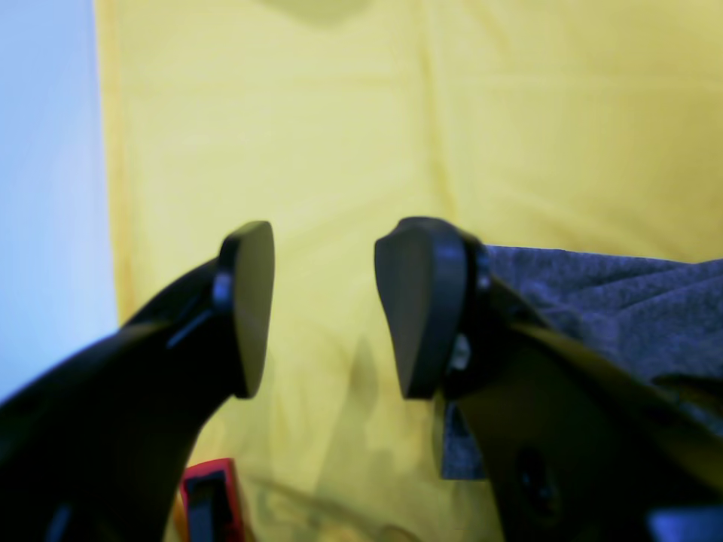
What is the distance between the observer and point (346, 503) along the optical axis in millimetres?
239

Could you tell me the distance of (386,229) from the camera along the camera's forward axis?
26.4 centimetres

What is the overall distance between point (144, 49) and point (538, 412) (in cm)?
30.6

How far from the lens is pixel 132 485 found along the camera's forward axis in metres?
0.067

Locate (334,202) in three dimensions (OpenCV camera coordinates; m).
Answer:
(-0.017, -0.044, 0.262)

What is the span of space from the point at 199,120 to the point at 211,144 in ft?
0.059

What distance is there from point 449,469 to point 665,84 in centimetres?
30.4

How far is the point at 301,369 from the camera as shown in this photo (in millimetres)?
247

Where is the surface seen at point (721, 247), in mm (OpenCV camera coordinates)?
(248, -16, 286)

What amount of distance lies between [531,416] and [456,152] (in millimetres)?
229

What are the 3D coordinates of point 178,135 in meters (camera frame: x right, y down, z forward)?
(-0.116, -0.086, 0.257)

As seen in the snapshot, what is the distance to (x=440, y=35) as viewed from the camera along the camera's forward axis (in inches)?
11.14

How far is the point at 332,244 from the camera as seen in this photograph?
0.258 m

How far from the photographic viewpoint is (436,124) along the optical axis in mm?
275

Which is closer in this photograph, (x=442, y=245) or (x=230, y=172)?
(x=442, y=245)

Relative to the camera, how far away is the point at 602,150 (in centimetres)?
28.6

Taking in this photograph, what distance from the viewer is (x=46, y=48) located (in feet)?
0.836

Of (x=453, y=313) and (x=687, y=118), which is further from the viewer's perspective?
(x=687, y=118)

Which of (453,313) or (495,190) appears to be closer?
(453,313)

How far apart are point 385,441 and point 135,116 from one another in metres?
0.256

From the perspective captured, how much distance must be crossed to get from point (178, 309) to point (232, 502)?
7.50 inches
